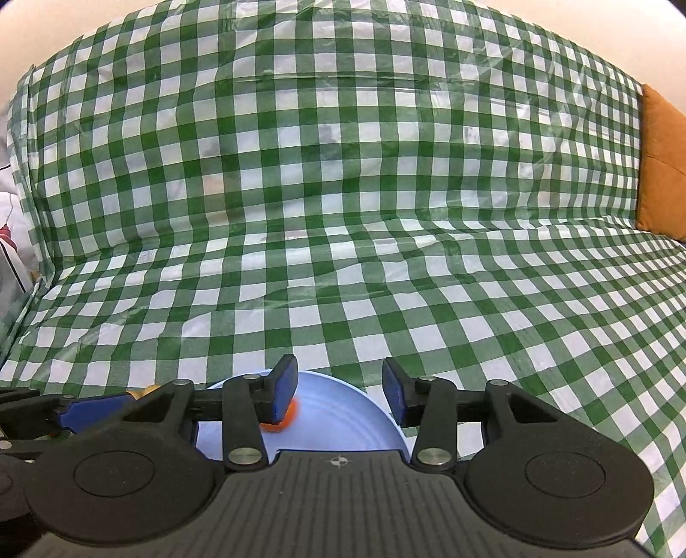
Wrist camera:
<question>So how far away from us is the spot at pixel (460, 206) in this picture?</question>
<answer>52.6 cm</answer>
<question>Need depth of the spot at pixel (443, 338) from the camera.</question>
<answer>32.6 cm</answer>
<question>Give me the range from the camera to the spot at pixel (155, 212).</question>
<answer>43.8 cm</answer>
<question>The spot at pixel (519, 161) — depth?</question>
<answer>49.5 cm</answer>
